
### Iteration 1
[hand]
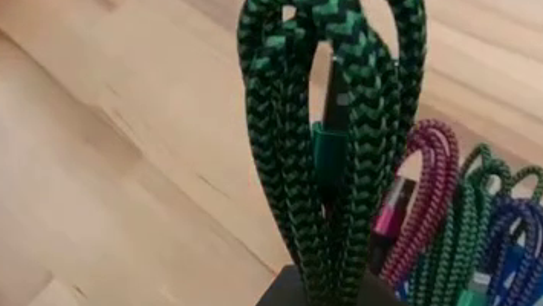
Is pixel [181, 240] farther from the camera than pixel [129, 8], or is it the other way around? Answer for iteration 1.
The farther one is pixel [129, 8].
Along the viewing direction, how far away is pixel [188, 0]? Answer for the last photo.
40.6 centimetres from the camera.

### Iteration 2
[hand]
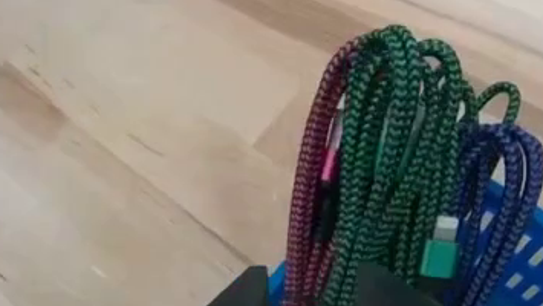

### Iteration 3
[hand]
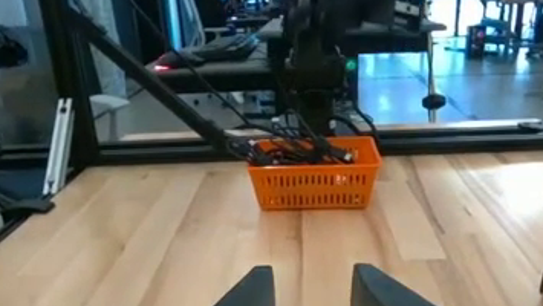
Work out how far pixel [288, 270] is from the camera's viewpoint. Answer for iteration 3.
Depth: 44.8 centimetres.
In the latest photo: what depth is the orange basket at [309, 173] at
55.0 centimetres or so.
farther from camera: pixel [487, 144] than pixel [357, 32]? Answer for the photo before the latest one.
No
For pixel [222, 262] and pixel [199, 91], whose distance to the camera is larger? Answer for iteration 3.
Probably pixel [199, 91].
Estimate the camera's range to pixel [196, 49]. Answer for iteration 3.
Around 140.2 centimetres.
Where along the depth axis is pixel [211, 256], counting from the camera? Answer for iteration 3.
Maybe 48.0 centimetres.
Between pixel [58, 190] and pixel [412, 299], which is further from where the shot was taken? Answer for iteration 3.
Pixel [58, 190], I'd say.
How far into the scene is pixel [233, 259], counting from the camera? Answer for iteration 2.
Around 23.1 centimetres.
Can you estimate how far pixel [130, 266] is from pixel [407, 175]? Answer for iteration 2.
About 15.9 centimetres apart.
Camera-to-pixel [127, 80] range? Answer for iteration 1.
Estimated at 37.4 centimetres.
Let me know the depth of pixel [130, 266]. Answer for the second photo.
The depth is 24.0 centimetres.
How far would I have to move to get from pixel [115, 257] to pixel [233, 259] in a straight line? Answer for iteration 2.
It comes to 6.1 centimetres.
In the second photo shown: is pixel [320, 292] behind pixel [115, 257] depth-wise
No
